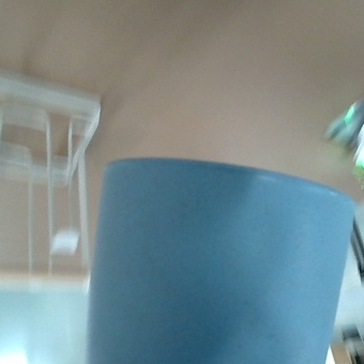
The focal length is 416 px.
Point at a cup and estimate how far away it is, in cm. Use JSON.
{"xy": [212, 325], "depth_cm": 9.0}
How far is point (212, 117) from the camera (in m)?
0.487
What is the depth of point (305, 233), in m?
0.094
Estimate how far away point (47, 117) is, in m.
0.430
